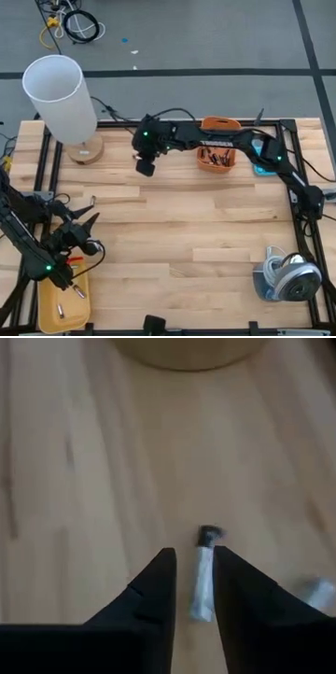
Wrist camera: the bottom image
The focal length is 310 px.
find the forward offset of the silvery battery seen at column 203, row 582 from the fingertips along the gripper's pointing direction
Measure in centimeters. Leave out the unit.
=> 3.8
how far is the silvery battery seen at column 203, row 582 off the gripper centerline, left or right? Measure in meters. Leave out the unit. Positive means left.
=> -0.013
